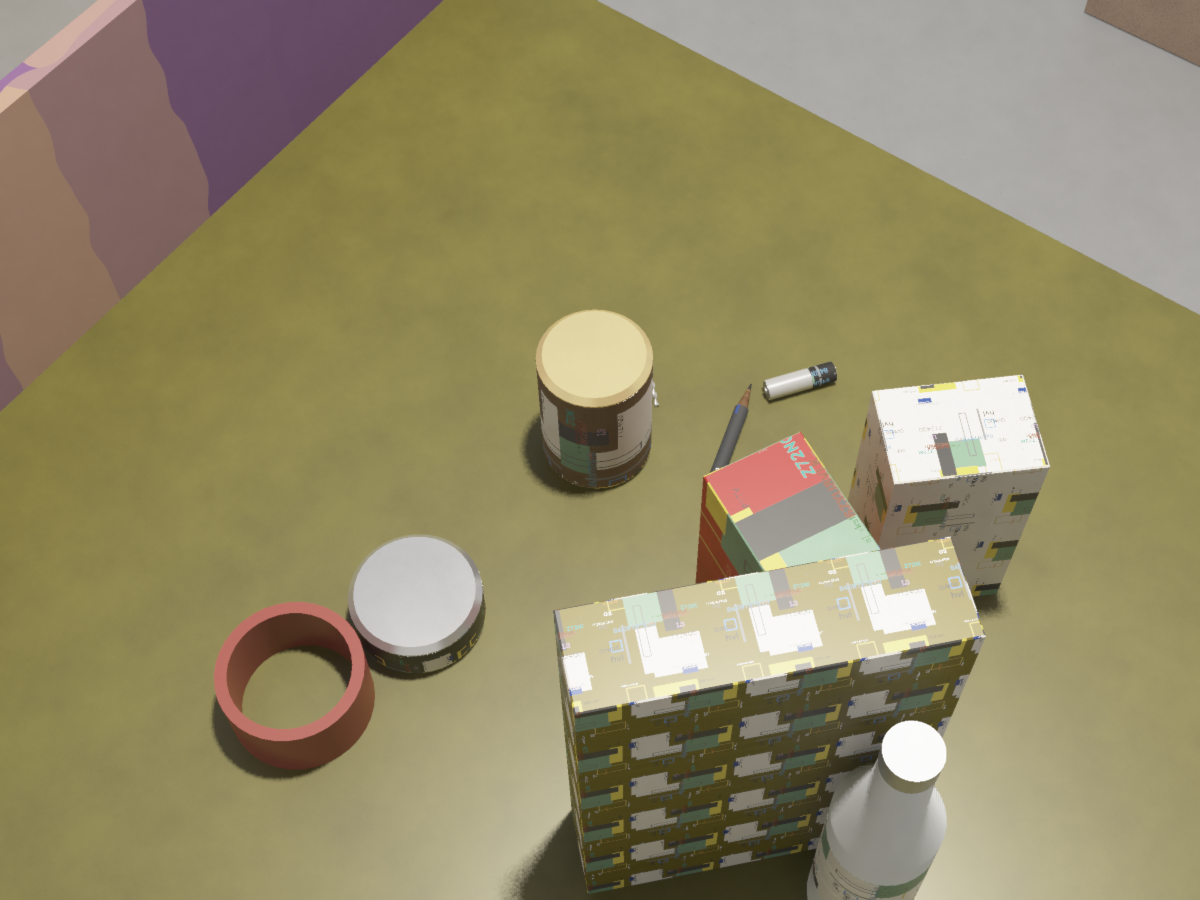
(1) How far back from the lens is the bottle located at (x=883, y=822)? Tell me briefly.
Solution: 0.84 meters.
(2) What is the distance between the camera and the battery located at (x=799, y=380)? Answer in a sentence.
Solution: It's roughly 1.16 meters from the lens.
(3) Please report the distance between the lens and the can located at (x=595, y=397). Tell me briefly.
Solution: 1.04 meters, roughly.
